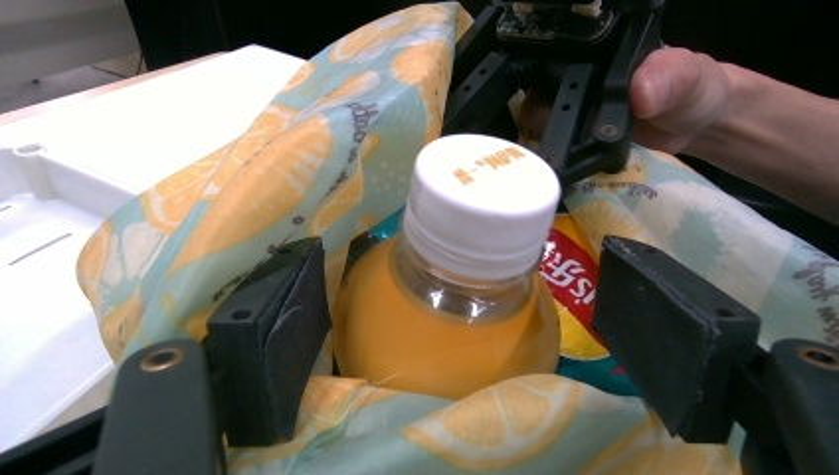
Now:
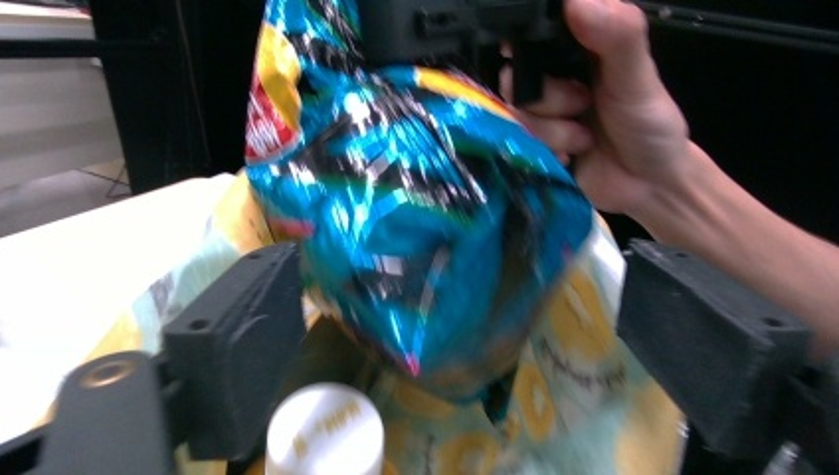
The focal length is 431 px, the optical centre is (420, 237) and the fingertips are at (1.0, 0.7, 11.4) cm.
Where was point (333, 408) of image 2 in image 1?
[491, 152]
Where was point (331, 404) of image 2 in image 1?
[486, 145]
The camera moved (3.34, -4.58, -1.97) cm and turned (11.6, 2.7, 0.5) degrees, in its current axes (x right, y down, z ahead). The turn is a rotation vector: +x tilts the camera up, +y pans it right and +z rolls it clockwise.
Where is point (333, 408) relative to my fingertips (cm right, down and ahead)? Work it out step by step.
Match in image 1: (491, 152)
Lens distortion: small
Without the rotation = (491, 152) rotated by (-11.6, -2.7, -0.5) degrees = (469, 240)
Shift in y = 240 − 408 = -168 px
Pixels from centre = 240 − 237 = 3 px
Depth = (focal length × move down − pixels from centre × move ahead) / shift = (431 × (-4.58) − 3 × (-1.97)) / (-168) = (-1973.98 − (-5.91)) / (-168) = -1968.07 / (-168) = 11.7 cm
Right of the camera = (x − centre x) × depth / focal length = (333 − 420) × 11.7 / 431 = -2.4 cm
Down from the camera = (y − centre y) × depth / focal length = (408 − 237) × 11.7 / 431 = 4.6 cm
Offset = (right, down, depth) − fingertips = (-2.4, 4.6, 11.7) − (1.0, 0.7, 11.4) = (-3.4, 3.9, 0.3) cm
Between the fingers? no
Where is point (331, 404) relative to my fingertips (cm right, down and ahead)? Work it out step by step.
Match in image 1: (486, 145)
Lens distortion: small
Without the rotation = (486, 145) rotated by (-11.6, -2.7, -0.5) degrees = (464, 233)
Shift in y = 233 − 404 = -171 px
Pixels from centre = 233 − 237 = -4 px
Depth = (focal length × move down − pixels from centre × move ahead) / shift = (431 × (-4.58) − (-4) × (-1.97)) / (-171) = (-1973.98 − 7.88) / (-171) = -1981.86 / (-171) = 11.6 cm
Right of the camera = (x − centre x) × depth / focal length = (331 − 420) × 11.6 / 431 = -2.4 cm
Down from the camera = (y − centre y) × depth / focal length = (404 − 237) × 11.6 / 431 = 4.5 cm
Offset = (right, down, depth) − fingertips = (-2.4, 4.5, 11.6) − (1.0, 0.7, 11.4) = (-3.4, 3.8, 0.2) cm
Between the fingers? no
